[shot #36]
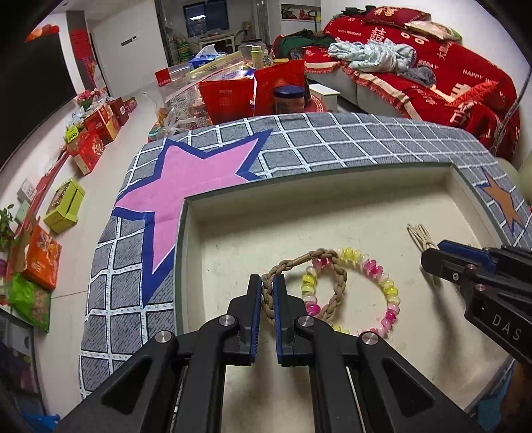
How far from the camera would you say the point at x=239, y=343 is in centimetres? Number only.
7.1
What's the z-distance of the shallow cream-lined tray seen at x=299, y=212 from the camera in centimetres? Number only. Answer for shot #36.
16.7
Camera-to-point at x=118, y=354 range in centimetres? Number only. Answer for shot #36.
10.7
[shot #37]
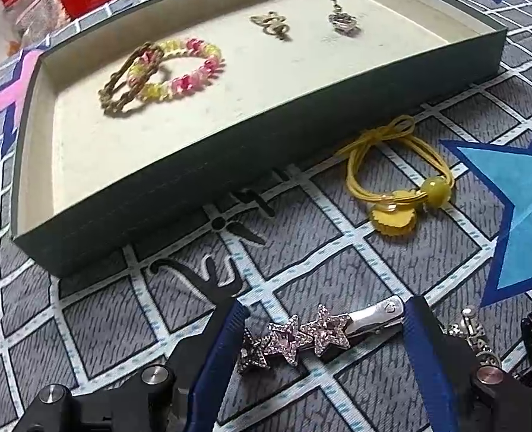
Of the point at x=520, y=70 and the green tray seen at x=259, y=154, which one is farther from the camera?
point at x=520, y=70
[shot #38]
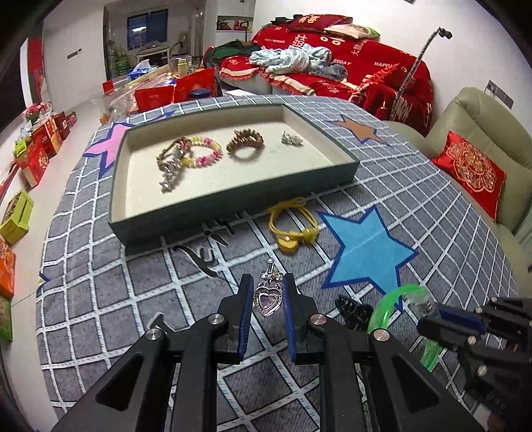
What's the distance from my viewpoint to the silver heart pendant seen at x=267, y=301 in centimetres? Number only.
14.4
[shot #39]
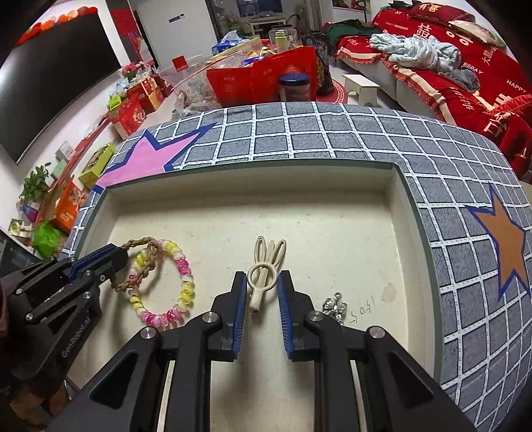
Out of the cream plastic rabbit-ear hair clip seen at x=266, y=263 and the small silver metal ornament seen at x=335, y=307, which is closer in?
small silver metal ornament
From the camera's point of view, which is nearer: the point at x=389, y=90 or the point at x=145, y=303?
point at x=145, y=303
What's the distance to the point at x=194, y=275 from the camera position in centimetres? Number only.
14.4
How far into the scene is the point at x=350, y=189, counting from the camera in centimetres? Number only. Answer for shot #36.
16.4
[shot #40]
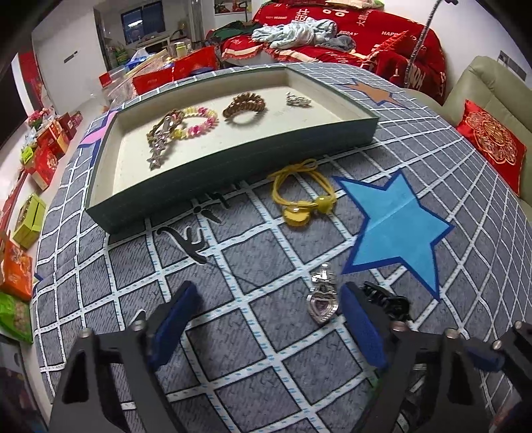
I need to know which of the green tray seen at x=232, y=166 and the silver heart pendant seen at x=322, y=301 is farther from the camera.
green tray
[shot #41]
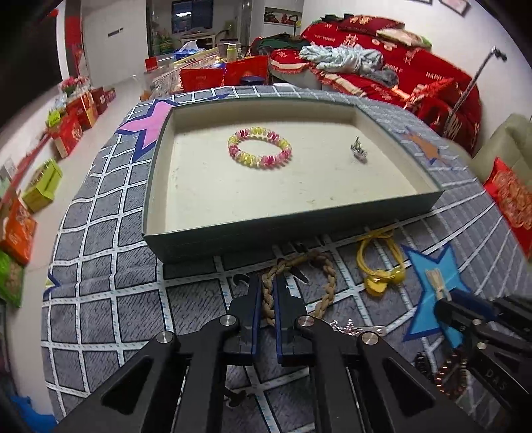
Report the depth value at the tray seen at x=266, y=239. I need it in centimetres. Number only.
13.9
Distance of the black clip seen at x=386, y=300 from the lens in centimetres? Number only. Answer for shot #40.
10.1
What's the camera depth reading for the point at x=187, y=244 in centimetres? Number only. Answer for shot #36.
13.3
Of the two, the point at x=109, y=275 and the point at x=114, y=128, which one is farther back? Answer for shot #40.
point at x=114, y=128
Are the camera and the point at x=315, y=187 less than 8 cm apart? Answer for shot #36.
No.
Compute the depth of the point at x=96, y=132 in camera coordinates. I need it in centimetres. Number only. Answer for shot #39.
128.6
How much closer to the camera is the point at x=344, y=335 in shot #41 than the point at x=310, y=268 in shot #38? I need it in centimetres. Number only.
10.7
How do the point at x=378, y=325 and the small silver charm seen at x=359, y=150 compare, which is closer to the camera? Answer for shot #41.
point at x=378, y=325
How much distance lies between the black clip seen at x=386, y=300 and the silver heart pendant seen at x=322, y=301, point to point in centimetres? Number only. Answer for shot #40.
3.9
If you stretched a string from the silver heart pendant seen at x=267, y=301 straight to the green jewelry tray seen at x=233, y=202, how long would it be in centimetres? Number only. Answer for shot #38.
9.6
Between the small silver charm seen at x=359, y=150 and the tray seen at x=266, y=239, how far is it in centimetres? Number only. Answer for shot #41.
18.5
